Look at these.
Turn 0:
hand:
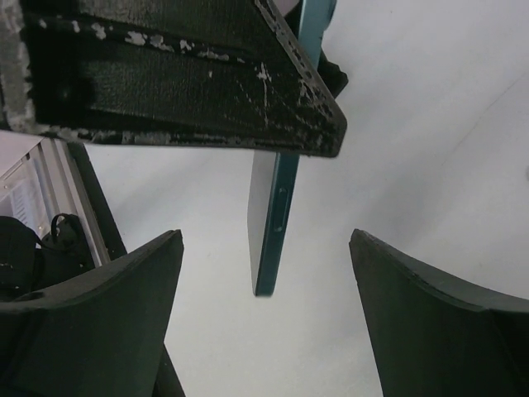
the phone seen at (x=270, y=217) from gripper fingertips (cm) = 3.0
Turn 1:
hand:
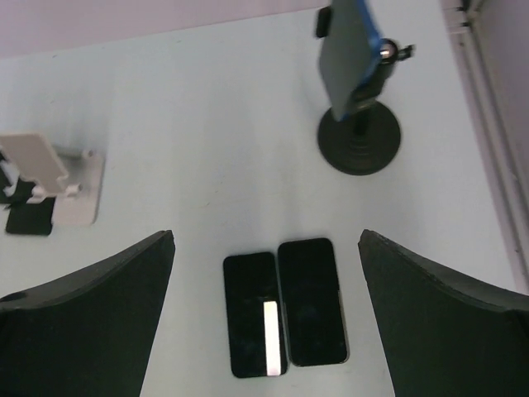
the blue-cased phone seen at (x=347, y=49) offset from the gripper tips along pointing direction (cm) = 17.1
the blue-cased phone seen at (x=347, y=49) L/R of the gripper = right
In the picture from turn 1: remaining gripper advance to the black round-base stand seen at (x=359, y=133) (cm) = 25.3
